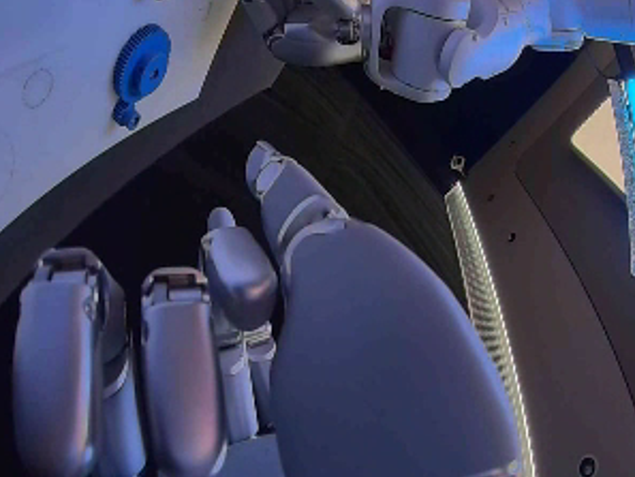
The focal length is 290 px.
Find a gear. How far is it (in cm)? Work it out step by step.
Pixel: (140, 63)
Edges: (131, 103), (151, 25)
Span in pixels = √((151 - 131)² + (103 - 25)²) = 81 px
True span ≈ 5.7 cm
Depth = focal length · true span / span in pixels = 290 · 5.7 / 81 = 20.4 cm
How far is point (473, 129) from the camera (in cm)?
258.6
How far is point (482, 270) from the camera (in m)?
1.939
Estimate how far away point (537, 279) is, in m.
1.510
